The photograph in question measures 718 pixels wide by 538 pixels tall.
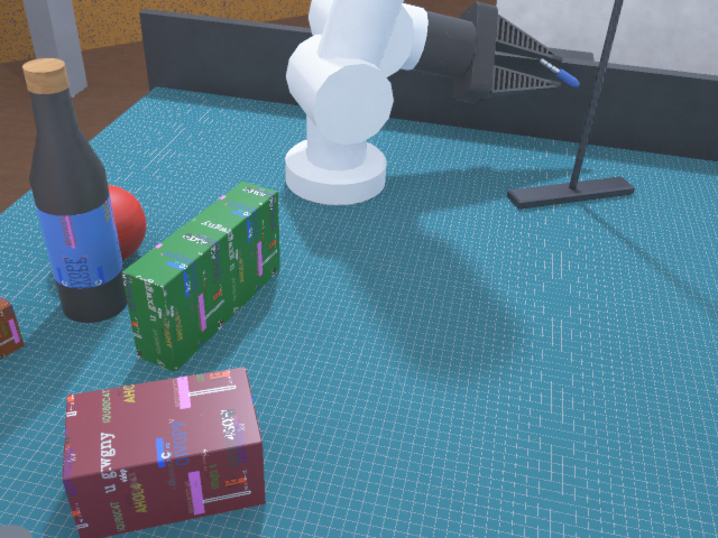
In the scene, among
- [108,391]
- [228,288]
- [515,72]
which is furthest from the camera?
[515,72]

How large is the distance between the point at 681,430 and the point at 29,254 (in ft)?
2.089

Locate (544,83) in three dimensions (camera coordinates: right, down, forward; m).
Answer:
(0.234, -0.234, 0.905)

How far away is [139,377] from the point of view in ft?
1.986

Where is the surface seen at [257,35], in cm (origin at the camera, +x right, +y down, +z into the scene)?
(-14.5, -33.3, 102.6)

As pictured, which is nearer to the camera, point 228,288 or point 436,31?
point 228,288

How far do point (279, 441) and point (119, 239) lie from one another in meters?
0.272

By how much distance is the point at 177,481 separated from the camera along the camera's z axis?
47.0 cm

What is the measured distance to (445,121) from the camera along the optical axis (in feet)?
3.403

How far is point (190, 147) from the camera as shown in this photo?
0.949 m

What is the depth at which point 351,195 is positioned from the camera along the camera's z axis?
2.741ft

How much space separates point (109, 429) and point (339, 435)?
0.577 ft

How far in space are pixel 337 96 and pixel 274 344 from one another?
285mm

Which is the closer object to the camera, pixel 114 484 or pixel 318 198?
pixel 114 484

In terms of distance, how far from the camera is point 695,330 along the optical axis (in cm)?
68.8

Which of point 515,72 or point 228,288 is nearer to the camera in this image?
point 228,288

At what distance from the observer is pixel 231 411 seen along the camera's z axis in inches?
19.33

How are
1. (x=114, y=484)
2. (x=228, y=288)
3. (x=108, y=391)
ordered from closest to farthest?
(x=114, y=484), (x=108, y=391), (x=228, y=288)

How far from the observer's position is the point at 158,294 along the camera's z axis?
56.4cm

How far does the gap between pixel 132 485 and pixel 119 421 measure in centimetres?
4.4

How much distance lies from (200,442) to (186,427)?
0.016 m

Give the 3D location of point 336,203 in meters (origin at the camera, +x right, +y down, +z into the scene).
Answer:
(-0.027, -0.076, 0.838)

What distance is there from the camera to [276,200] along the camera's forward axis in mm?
685
